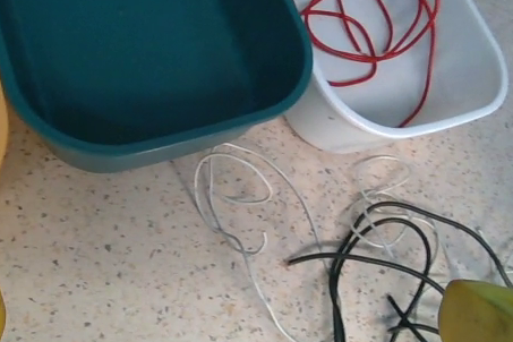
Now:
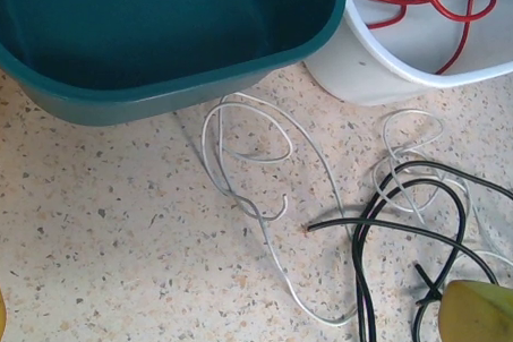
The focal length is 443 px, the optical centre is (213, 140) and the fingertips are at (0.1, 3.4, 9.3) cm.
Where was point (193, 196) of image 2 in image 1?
[187, 233]
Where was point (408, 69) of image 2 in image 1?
[369, 124]
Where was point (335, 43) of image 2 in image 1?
[307, 101]
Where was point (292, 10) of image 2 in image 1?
[271, 72]
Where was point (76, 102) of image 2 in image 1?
[88, 153]
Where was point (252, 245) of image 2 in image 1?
[238, 277]
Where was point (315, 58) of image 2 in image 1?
[292, 113]
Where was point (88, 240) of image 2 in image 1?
[96, 271]
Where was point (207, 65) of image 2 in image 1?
[200, 119]
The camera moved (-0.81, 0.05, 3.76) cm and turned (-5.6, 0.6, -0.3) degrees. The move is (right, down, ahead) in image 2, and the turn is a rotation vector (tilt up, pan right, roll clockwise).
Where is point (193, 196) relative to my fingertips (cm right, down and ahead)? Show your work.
In image 1: (187, 233)
Lens distortion: small
Without the rotation = (187, 233) rotated by (5.6, -0.6, 0.3) degrees = (182, 188)
Parallax in x = 182 - 193 = -11 px
Pixels from centre = 182 - 213 = -31 px
Depth = (focal length * move right - pixels from centre * move ahead) / parallax = (443 * (-0.81) - (-31) * 3.76) / (-11) = (-358.83 - (-116.56)) / (-11) = -242.27 / (-11) = 22.0 cm
Right of the camera = (x - centre x) * depth / focal length = (193 - 213) * 22.0 / 443 = -1.0 cm
Down from the camera = (y - centre y) * depth / focal length = (196 - 140) * 22.0 / 443 = 2.8 cm
Offset = (right, down, depth) - fingertips = (-1.0, 2.8, 22.0) - (0.1, 3.4, 9.3) = (-1.1, -0.6, 12.7) cm
Between the fingers? no
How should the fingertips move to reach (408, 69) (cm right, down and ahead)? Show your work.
In image 1: (369, 124)
Lens distortion: small
Without the rotation = (369, 124) rotated by (5.6, -0.6, 0.3) degrees = (365, 81)
Parallax in x = 365 - 408 = -43 px
Pixels from centre = 365 - 213 = 152 px
Depth = (focal length * move right - pixels from centre * move ahead) / parallax = (443 * (-0.81) - 152 * 3.76) / (-43) = (-358.83 - 571.52) / (-43) = -930.35 / (-43) = 21.6 cm
Right of the camera = (x - centre x) * depth / focal length = (408 - 213) * 21.6 / 443 = 9.5 cm
Down from the camera = (y - centre y) * depth / focal length = (69 - 140) * 21.6 / 443 = -3.5 cm
Offset = (right, down, depth) - fingertips = (9.5, -3.5, 21.6) - (0.1, 3.4, 9.3) = (9.4, -6.9, 12.3) cm
Between the fingers? no
